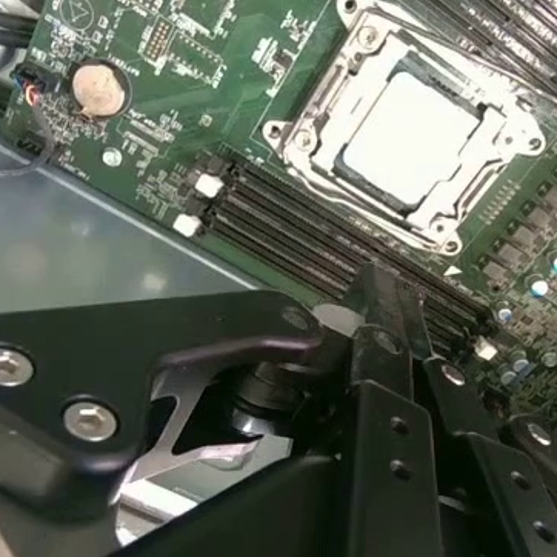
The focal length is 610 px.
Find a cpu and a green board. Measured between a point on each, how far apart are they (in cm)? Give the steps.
Cpu: pixel (411, 134), depth ≈ 24.9 cm
Green board: pixel (180, 51), depth ≈ 23.9 cm
Offset across the image ≈ 9.7 cm
Depth offset = 24.9 − 23.9 = 1.0 cm
Total distance = √(offset across the image² + depth offset²) = √(9.7² + 1.0²) = 9.8 cm
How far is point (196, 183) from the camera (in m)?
0.264
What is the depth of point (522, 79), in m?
0.245
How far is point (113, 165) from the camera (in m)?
0.261
